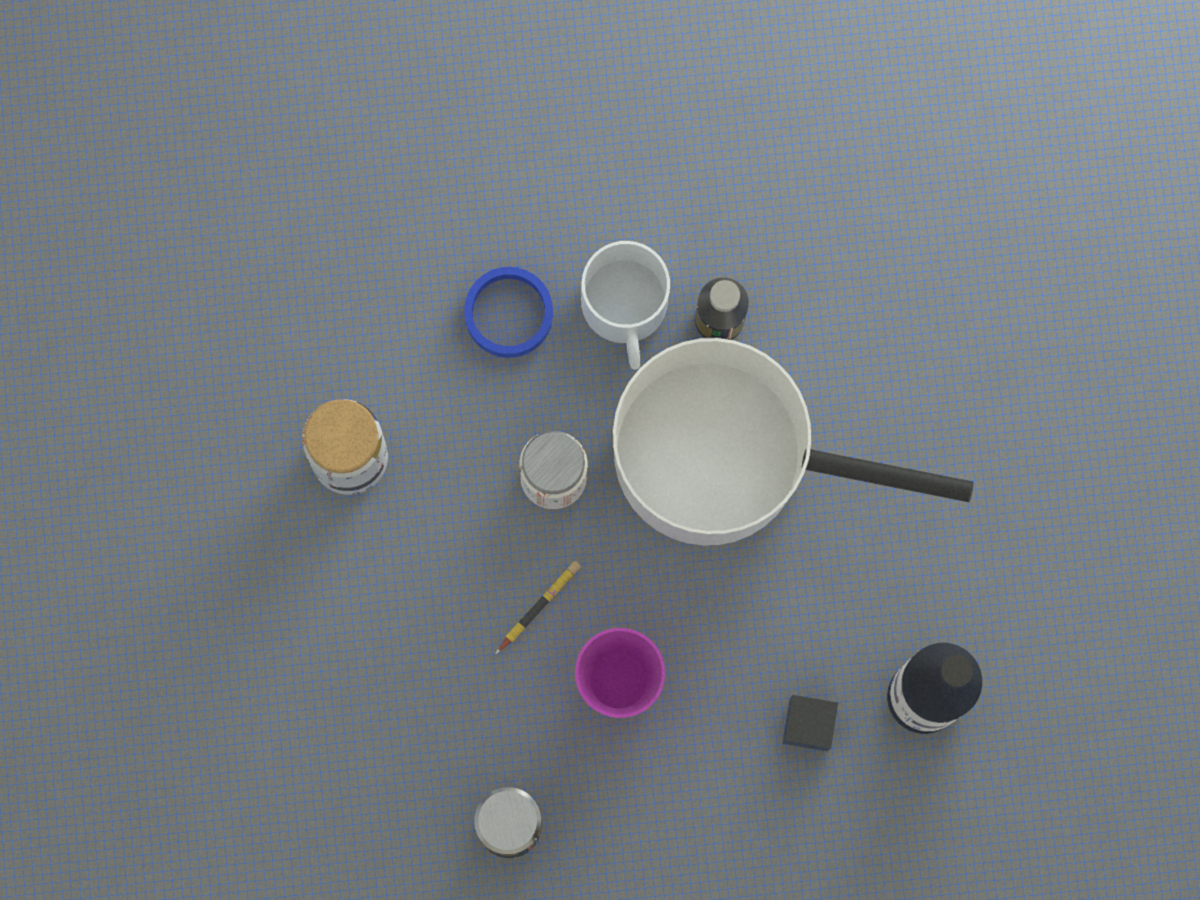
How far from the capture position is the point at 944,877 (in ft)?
11.520

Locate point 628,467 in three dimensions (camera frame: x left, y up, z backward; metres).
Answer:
(-0.030, -0.018, -3.569)

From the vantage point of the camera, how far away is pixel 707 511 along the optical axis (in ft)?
11.689

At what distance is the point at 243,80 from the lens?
11.916ft

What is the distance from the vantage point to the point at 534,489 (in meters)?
3.479

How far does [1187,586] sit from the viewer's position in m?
3.560

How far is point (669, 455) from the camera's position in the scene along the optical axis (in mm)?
3571

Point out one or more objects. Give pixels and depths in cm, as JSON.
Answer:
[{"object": "bottle", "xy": [934, 688], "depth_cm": 330.8}]

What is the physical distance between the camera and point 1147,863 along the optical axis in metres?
3.516

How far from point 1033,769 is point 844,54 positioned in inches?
30.67

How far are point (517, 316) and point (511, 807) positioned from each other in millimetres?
532

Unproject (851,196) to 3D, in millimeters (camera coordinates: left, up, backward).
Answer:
(-265, 267, -3620)

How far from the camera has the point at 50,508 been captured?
3.559m

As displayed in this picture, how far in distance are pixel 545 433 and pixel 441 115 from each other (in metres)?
0.389

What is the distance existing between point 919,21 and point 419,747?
93.2cm
